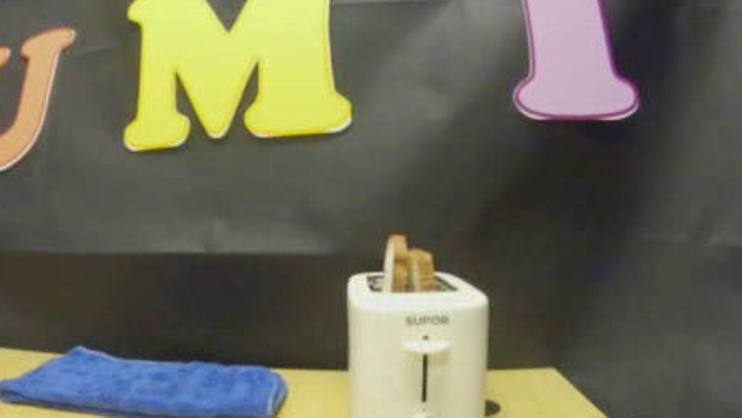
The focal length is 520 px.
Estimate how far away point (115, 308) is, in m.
0.73
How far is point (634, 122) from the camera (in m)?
0.52
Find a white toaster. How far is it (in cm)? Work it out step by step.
Location: (422, 329)
Edges: (349, 365), (486, 365)
Span in the image = 486 − 349 = 137 px
Real span ≈ 11.8 cm
Distance from the camera = focal length × real span / span in the image = 520 × 11.8 / 137 = 44.8 cm
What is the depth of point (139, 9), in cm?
68.3
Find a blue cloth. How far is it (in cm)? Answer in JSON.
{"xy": [171, 390], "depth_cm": 56.8}
